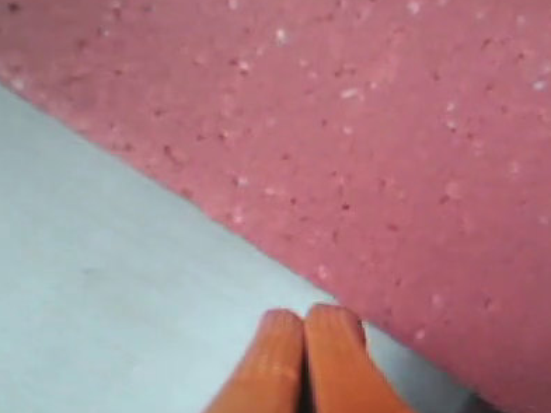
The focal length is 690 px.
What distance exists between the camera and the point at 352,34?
113 millimetres

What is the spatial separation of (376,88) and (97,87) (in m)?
0.045

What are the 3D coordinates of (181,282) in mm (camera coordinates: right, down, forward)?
(-22, 18, 166)

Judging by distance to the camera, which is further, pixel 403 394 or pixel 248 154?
pixel 403 394

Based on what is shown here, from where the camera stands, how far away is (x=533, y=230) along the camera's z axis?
0.122m

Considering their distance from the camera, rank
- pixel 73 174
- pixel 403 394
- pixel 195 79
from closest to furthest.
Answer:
pixel 195 79, pixel 73 174, pixel 403 394

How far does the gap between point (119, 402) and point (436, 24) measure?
11.4cm

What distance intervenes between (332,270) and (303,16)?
43 mm

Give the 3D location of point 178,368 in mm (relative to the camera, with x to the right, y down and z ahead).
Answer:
(-23, 39, 170)

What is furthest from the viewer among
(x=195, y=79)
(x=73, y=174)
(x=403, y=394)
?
(x=403, y=394)

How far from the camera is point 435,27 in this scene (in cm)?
11.4

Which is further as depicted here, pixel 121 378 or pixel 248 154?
pixel 121 378

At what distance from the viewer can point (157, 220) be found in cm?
16.2

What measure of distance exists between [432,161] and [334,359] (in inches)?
1.60

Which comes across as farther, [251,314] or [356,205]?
[251,314]

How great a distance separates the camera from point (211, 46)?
111 mm

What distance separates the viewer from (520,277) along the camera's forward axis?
4.85 inches

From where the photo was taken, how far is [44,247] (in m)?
0.161

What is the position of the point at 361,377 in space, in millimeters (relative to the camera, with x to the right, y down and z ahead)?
(11, 22, 92)

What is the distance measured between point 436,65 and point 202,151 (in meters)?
0.042

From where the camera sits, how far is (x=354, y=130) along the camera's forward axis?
0.380ft

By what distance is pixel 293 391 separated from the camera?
0.293ft

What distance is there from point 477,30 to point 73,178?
0.308 feet
